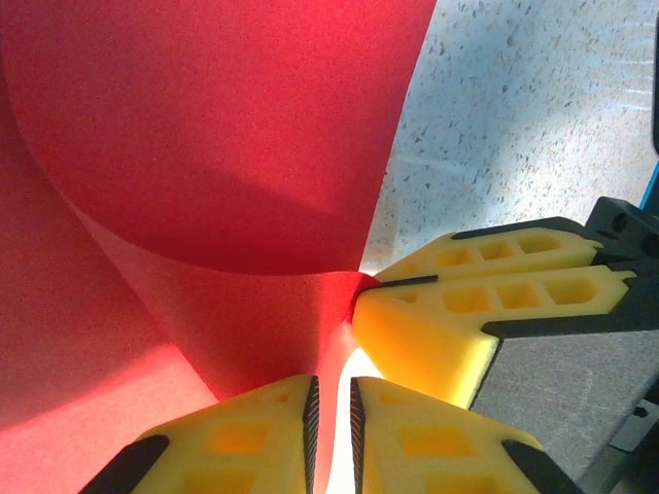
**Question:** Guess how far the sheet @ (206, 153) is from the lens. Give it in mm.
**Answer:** It's about 84mm away.

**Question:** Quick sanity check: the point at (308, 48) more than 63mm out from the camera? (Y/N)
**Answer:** Y.

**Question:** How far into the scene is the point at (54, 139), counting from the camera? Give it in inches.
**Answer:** 2.6in or so.

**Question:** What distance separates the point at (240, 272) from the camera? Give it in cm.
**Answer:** Around 10.1cm.

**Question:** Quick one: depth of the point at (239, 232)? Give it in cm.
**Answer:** The point at (239, 232) sits about 9.6cm away.

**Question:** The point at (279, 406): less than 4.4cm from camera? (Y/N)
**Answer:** N.

